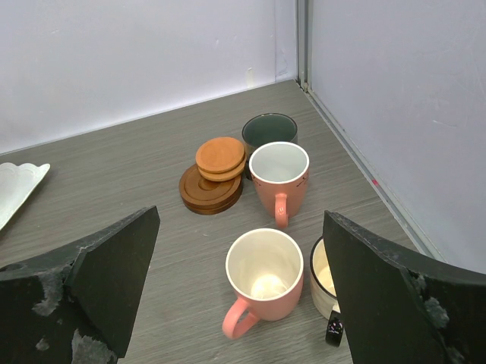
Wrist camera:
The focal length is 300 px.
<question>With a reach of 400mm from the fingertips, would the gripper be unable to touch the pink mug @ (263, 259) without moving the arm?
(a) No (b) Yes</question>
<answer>a</answer>
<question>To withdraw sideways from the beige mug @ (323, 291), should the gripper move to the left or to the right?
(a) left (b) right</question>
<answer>a</answer>
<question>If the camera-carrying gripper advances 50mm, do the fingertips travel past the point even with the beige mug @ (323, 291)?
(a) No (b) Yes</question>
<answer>b</answer>
